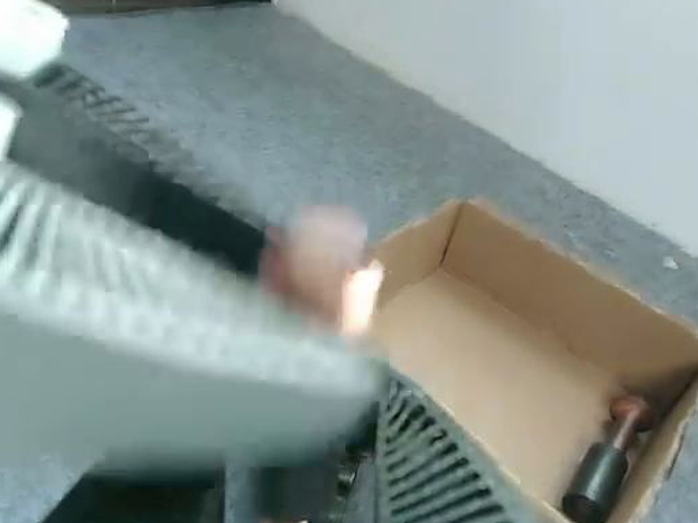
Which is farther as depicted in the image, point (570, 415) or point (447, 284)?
point (447, 284)

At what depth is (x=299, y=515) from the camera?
122 millimetres

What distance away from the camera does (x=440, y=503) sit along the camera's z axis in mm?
85

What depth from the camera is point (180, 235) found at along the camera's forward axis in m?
0.115

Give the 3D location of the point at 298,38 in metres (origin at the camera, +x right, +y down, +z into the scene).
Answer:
(-0.058, -0.253, 0.696)

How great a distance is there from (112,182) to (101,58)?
1.724 feet

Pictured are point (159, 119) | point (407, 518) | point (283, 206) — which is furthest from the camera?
point (159, 119)

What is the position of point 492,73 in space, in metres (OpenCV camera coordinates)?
(0.126, -0.166, 0.542)

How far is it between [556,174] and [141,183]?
1.551ft

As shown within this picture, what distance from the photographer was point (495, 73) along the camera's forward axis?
1.770 ft

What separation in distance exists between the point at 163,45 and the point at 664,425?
553 mm

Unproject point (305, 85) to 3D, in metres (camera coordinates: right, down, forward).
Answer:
(-0.043, -0.172, 0.595)

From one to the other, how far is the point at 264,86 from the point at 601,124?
11.82 inches

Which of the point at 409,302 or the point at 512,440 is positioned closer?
the point at 512,440

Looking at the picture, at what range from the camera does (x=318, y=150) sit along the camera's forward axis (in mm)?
497

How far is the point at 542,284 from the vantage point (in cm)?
34.5

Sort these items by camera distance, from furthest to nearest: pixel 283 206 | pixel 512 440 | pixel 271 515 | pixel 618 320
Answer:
pixel 283 206
pixel 618 320
pixel 512 440
pixel 271 515

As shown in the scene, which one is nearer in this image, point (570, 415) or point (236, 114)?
point (570, 415)

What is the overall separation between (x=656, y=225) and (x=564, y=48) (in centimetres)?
15.6

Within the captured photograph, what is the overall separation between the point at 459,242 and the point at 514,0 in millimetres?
254

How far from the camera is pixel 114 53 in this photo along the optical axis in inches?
22.78

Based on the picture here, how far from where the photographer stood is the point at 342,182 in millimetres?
462

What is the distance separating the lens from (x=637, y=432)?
304mm
